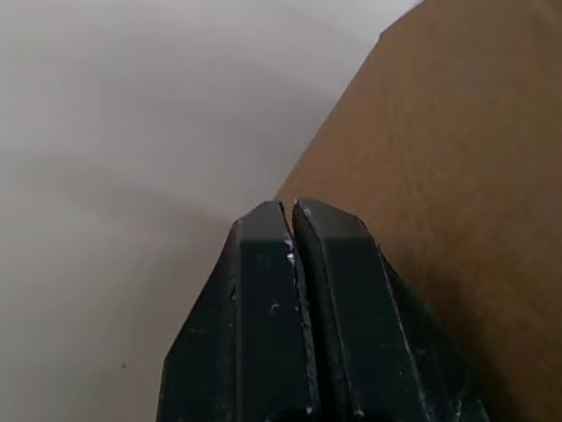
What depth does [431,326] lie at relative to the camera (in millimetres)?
69

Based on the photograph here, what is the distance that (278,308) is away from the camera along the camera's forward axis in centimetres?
6.6

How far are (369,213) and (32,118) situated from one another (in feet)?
0.285

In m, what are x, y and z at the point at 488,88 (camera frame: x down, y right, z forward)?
(-0.017, 0.029, 0.090)

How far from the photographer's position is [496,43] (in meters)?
0.091

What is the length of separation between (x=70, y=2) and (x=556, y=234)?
150 mm

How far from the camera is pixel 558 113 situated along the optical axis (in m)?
0.082

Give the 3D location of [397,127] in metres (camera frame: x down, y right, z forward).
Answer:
(-0.014, 0.019, 0.104)

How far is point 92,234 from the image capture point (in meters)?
0.133

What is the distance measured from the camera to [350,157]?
4.44 inches

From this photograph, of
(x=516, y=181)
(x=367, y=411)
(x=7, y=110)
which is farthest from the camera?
(x=7, y=110)

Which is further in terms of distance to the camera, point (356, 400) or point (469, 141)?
point (469, 141)

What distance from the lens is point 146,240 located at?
0.138 metres

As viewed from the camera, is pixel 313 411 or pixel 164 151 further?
pixel 164 151

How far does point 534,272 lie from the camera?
7.5 cm

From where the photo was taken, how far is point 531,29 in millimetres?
88

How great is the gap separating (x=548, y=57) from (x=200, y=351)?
59mm

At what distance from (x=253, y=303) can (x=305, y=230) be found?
17mm

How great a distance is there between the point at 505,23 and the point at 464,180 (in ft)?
0.080

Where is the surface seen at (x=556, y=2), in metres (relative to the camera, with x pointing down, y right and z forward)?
(-0.029, 0.037, 0.087)

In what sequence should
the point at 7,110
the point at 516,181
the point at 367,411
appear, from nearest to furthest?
1. the point at 367,411
2. the point at 516,181
3. the point at 7,110

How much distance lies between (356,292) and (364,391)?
1.1cm
